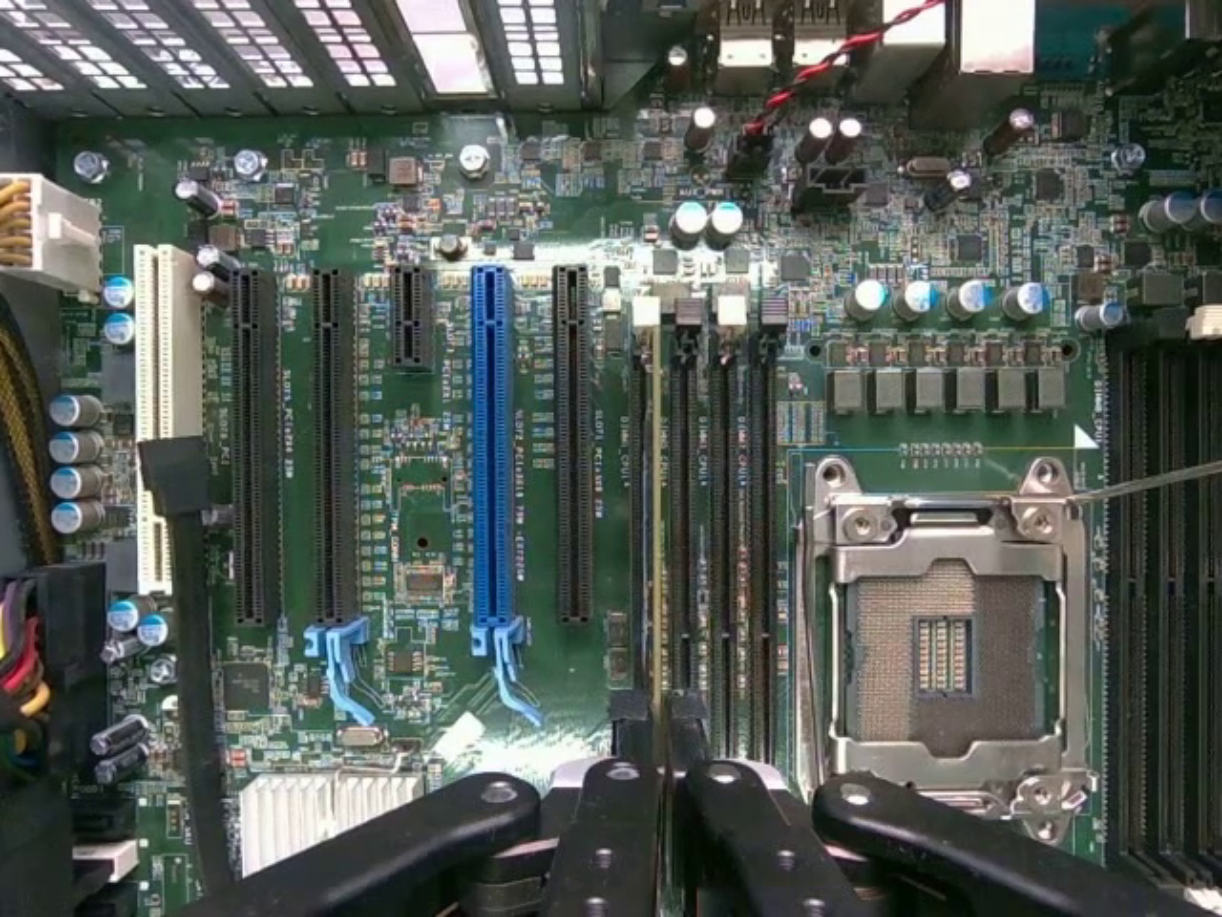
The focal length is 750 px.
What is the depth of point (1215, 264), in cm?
19.7
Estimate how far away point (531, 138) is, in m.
0.196
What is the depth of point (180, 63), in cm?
17.2
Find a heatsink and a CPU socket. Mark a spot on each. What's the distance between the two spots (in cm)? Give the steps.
Heatsink: pixel (294, 812), depth ~ 18.8 cm
CPU socket: pixel (944, 600), depth ~ 19.3 cm
Difference in the image plane ~ 17.4 cm
Depth difference = 19.3 - 18.8 = 0.5 cm
Distance = sqrt(difference in the image plane**2 + depth difference**2) = sqrt(17.4**2 + 0.5**2) = 17.4 cm
